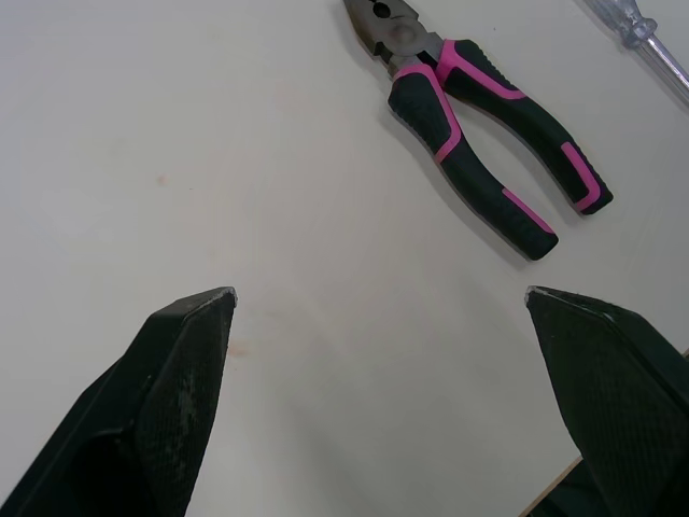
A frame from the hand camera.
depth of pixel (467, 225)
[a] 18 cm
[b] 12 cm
[a]
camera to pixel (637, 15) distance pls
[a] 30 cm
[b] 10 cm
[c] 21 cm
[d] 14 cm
[c]
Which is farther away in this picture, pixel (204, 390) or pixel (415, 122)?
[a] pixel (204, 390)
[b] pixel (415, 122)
[b]
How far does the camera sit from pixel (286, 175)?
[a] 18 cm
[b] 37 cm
[a]
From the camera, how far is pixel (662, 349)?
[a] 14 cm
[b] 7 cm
[b]
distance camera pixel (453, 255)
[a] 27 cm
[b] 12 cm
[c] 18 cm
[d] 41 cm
[c]
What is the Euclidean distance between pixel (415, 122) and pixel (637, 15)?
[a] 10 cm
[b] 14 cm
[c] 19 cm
[b]
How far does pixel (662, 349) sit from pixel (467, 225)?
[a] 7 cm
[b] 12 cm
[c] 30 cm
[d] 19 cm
[b]
